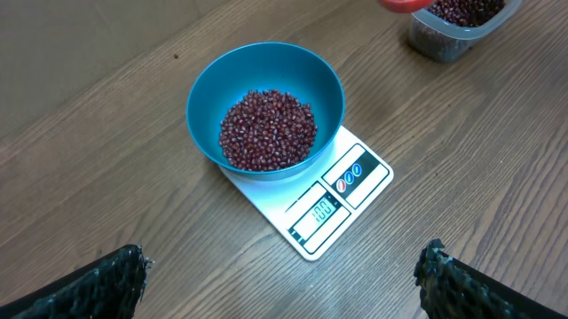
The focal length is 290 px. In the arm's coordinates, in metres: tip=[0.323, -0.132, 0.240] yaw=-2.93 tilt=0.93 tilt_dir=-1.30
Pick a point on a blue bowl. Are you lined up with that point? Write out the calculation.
Blue bowl: pixel (264, 66)
Spot straight below the gripper: (298, 292)
Error right in the image ~ -0.038 m
Error up in the image ~ 0.255 m
Image right, in the arm's axes = (cos(yaw), sin(yaw)) = (cos(-2.93), sin(-2.93)) = (-0.978, -0.210)
Image up, in the arm's axes = (-sin(yaw), cos(yaw)) = (0.210, -0.978)
Move = error right * image right + error up * image up = -0.038 * (-0.978, -0.210) + 0.255 * (0.210, -0.978) = (0.091, -0.241) m
Target = tip + move = (0.323, -0.132) + (0.091, -0.241) = (0.414, -0.373) m
Distance to move = sqrt(0.091**2 + (-0.241)**2) = 0.258 m
Lined up (within 0.02 m)? 0.258 >= 0.02, so no
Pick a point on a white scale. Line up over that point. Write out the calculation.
White scale: pixel (311, 203)
Spot straight below the gripper: (298, 292)
Error right in the image ~ 0.015 m
Error up in the image ~ 0.095 m
Image right, in the arm's axes = (cos(yaw), sin(yaw)) = (cos(-2.93), sin(-2.93)) = (-0.978, -0.210)
Image up, in the arm's axes = (-sin(yaw), cos(yaw)) = (0.210, -0.978)
Move = error right * image right + error up * image up = 0.015 * (-0.978, -0.210) + 0.095 * (0.210, -0.978) = (0.005, -0.096) m
Target = tip + move = (0.323, -0.132) + (0.005, -0.096) = (0.328, -0.228) m
Distance to move = sqrt(0.005**2 + (-0.096)**2) = 0.096 m
Lined up already (within 0.02 m)? 0.096 >= 0.02, so no
